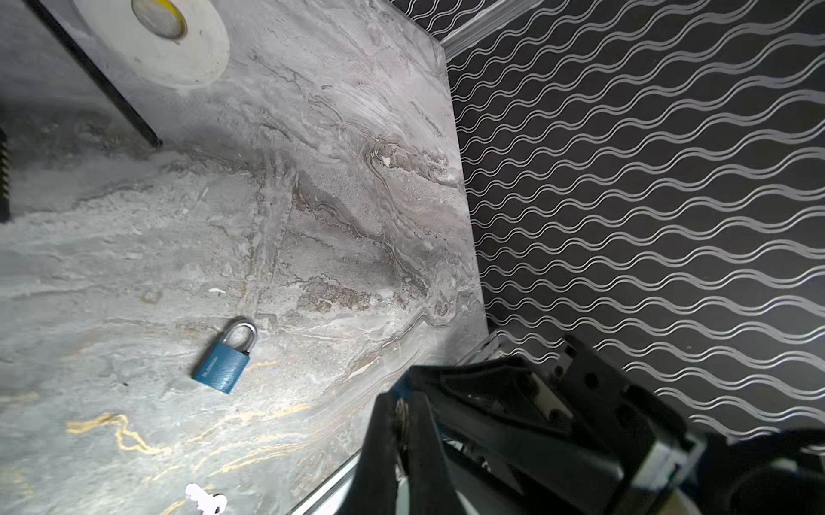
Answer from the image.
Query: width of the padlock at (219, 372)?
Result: 3.4 centimetres
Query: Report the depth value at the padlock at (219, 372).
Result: 27.4 centimetres
